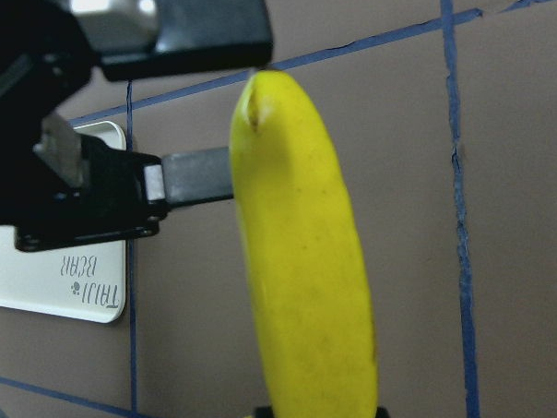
Query: depth from camera for the point at x=249, y=333
Answer in a sentence.
Result: Along the camera's viewing axis, the point at x=249, y=333 is 45.7 cm out.
Query: What's the additional depth of the point at x=233, y=384 compared with the point at x=321, y=333? Answer in a sentence.
Result: Along the optical axis, the point at x=233, y=384 is offset behind the point at x=321, y=333 by 33.8 cm.
Query: Depth reading at the point at x=279, y=127? Answer in a sentence.
Result: The distance from the camera to the point at x=279, y=127 is 13.1 cm.
Query: How far does the point at x=447, y=96 lie from the point of view of this shot? Answer in a sentence.
Result: The point at x=447, y=96 lies at roughly 36.0 cm from the camera.
Query: Of the point at x=415, y=207 and the point at x=252, y=376, which is a longer way from the camera? Answer in a sentence.
Result: Of the point at x=415, y=207 and the point at x=252, y=376, the one sitting further away is the point at x=252, y=376.
Query: Based on this photo, what's the distance between the point at x=233, y=384 and the point at x=252, y=376? Answer in a sentence.
Result: The real-world distance between the point at x=233, y=384 and the point at x=252, y=376 is approximately 2.7 cm.
